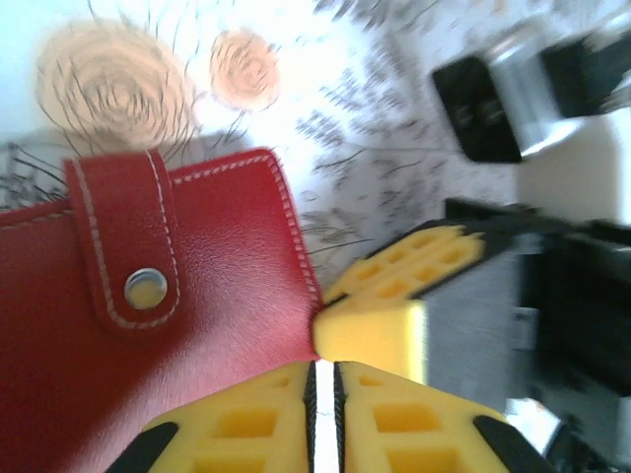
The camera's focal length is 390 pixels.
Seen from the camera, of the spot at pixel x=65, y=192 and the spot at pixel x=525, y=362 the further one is the spot at pixel x=525, y=362.
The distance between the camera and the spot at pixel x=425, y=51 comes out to 195 mm.
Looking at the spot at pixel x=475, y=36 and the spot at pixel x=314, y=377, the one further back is the spot at pixel x=475, y=36.
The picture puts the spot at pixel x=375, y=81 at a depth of 171 mm.
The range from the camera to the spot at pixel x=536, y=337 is 134 mm.
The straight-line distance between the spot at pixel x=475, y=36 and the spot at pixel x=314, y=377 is 229 mm.
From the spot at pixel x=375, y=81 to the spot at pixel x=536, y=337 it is 123 mm.
